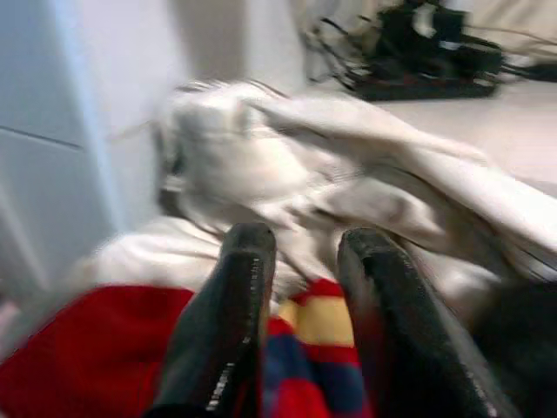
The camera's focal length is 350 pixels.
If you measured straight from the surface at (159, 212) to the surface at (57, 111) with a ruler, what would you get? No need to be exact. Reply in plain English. Straight-line distance, the surface at (159, 212) to the surface at (57, 111): 11 centimetres.
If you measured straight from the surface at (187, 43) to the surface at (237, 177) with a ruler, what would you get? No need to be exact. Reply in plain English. Straight-line distance, the surface at (187, 43) to the surface at (237, 177): 15 centimetres.
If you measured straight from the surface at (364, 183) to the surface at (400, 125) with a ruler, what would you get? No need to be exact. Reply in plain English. Straight-line distance, the surface at (364, 183) to the surface at (400, 125): 4 centimetres.
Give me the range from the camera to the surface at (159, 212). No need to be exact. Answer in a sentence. As far as I can tell, the surface at (159, 212) is 30 centimetres from the camera.
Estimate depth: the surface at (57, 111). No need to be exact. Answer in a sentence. Looking through the camera, the surface at (57, 111) is about 23 centimetres away.
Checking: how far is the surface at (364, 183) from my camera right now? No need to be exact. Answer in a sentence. In camera coordinates, the surface at (364, 183) has a depth of 22 centimetres.
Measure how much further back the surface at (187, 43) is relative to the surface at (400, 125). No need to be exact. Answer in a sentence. Behind the surface at (400, 125), at a greater camera distance, sits the surface at (187, 43), by 9 centimetres.
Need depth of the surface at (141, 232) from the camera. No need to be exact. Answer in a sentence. The camera is separated from the surface at (141, 232) by 23 centimetres.
